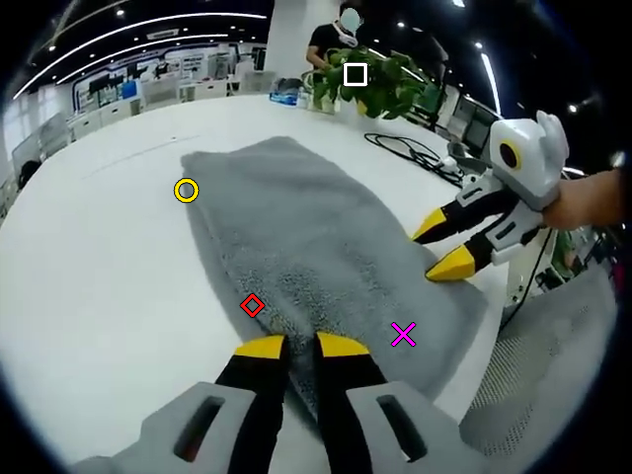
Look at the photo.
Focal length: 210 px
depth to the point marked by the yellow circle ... 21.8 cm
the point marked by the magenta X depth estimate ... 12.3 cm
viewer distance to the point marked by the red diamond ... 12.5 cm
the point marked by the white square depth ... 45.0 cm
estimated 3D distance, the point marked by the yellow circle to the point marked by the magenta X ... 26.6 cm
